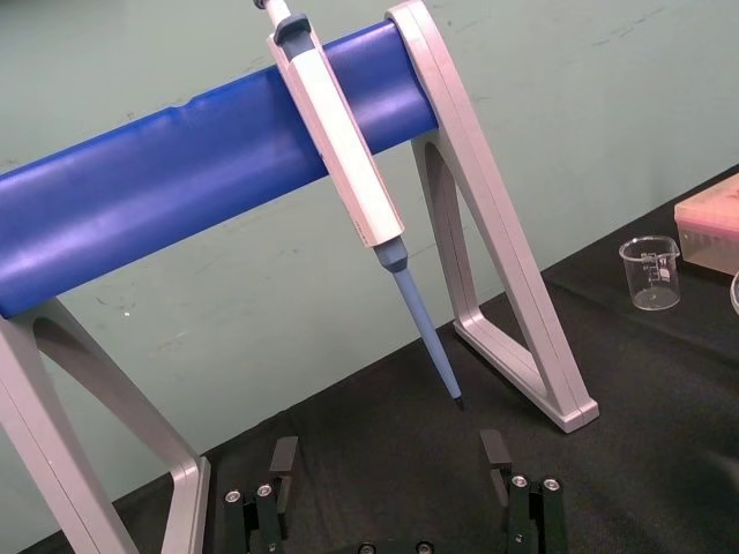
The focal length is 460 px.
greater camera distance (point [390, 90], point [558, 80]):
Point [558, 80].
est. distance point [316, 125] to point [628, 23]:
72.9 cm.
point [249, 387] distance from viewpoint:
70.2 cm.
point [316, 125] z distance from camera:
23.3 cm.
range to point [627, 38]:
72.8 cm.
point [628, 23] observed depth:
72.0 cm.
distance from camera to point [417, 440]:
31.8 cm.
